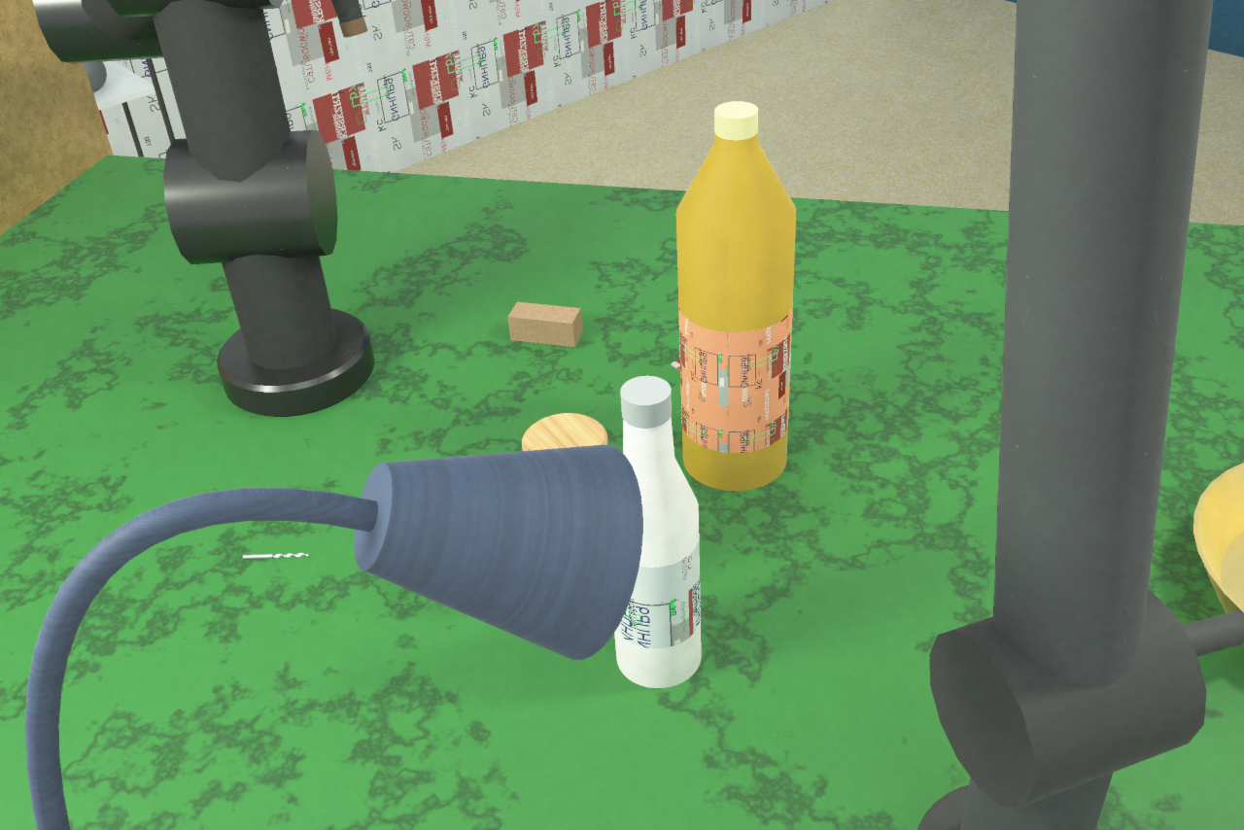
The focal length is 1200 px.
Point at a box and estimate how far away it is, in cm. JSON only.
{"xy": [545, 324], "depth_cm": 116.5}
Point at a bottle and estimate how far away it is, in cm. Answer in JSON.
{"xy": [736, 309], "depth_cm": 88.6}
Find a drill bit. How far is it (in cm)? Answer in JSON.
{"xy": [271, 556], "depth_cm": 95.2}
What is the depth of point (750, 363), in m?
0.915
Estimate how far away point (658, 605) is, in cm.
78.1
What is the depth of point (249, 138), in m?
0.978
